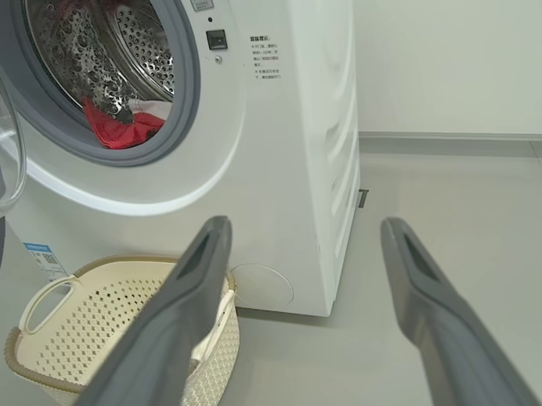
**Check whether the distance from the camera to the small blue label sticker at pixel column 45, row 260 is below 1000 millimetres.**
yes

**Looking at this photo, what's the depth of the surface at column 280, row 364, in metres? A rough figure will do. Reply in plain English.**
In this image, the depth of the surface at column 280, row 364 is roughly 0.59 metres.

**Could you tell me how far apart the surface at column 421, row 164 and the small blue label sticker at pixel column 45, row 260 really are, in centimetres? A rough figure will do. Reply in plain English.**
The 3D distance between the surface at column 421, row 164 and the small blue label sticker at pixel column 45, row 260 comes to 93 centimetres.

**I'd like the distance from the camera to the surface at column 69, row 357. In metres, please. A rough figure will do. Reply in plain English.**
Seen from the camera, the surface at column 69, row 357 lies at a depth of 0.59 metres.

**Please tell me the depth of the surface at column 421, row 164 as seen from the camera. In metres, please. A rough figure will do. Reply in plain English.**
From the viewpoint of this photo, the surface at column 421, row 164 is 1.06 metres away.

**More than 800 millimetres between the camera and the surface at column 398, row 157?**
yes

